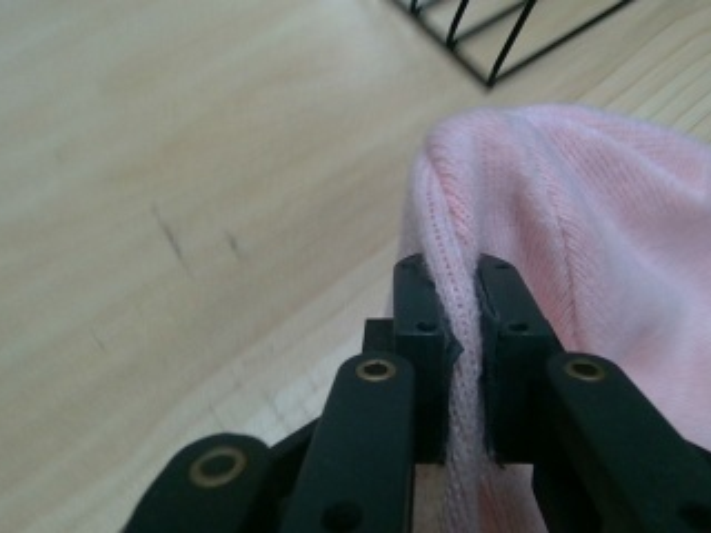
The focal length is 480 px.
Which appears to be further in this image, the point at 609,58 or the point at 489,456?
the point at 609,58

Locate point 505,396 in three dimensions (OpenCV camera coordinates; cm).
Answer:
(2.5, 2.1, 7.7)

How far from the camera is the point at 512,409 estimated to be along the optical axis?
77mm

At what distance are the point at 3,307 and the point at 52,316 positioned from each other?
0.022 metres

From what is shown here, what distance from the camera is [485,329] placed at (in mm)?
83

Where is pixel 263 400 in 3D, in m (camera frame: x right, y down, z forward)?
(-0.034, 0.050, 0.182)

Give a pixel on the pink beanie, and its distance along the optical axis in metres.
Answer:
(641, 243), 0.163 metres

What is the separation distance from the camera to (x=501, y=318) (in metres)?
0.079

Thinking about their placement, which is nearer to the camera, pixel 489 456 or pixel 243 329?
pixel 489 456

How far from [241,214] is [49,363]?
0.093 meters

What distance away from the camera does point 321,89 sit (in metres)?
0.238

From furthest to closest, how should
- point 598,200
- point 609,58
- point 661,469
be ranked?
point 609,58
point 598,200
point 661,469

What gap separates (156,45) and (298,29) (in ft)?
0.245

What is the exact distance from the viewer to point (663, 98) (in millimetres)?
216

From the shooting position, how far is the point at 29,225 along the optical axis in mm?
224

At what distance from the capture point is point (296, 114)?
23.4cm

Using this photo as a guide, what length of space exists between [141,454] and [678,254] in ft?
0.684

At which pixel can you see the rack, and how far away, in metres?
(485, 34), 0.241 metres

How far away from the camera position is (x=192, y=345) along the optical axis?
19.4 centimetres
